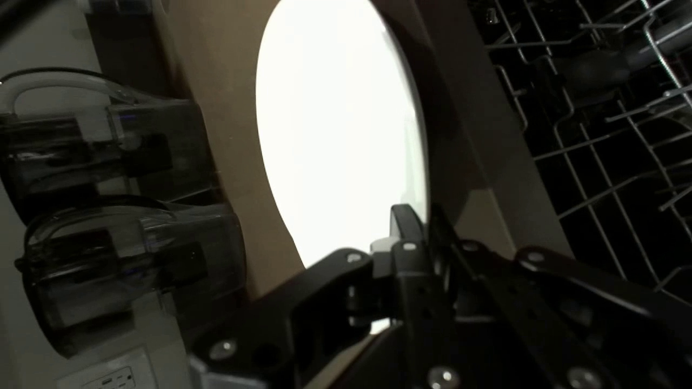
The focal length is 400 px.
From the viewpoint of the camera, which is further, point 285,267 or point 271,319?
point 285,267

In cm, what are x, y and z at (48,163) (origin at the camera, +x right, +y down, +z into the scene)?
(-40.9, -4.4, 54.0)

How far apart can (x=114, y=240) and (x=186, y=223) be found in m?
0.090

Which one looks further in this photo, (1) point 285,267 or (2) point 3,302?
(2) point 3,302

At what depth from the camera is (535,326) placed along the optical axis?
3.33 inches

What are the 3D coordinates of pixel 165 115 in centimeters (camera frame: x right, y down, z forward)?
(-27.8, -12.1, 60.1)

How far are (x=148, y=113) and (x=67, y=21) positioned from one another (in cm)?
32.2

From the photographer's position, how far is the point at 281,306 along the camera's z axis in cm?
9.9

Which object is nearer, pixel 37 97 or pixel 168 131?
pixel 37 97

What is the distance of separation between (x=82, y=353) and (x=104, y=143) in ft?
0.950

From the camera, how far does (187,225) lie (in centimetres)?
55.8

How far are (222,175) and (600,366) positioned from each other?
1.914ft

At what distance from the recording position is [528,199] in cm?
20.3

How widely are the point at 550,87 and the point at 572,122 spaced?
0.190 ft

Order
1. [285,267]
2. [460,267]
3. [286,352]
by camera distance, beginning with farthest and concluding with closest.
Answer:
[285,267] → [460,267] → [286,352]

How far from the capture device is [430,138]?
213 millimetres

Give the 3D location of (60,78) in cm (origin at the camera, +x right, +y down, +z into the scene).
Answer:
(-37.2, -15.2, 51.2)

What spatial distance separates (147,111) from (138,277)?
0.243 meters

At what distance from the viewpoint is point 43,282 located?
0.468 m

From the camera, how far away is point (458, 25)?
215mm

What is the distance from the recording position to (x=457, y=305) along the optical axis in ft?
0.427

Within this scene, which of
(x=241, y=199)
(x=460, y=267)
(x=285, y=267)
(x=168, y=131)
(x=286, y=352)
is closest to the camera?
(x=286, y=352)

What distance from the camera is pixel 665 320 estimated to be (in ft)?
0.306
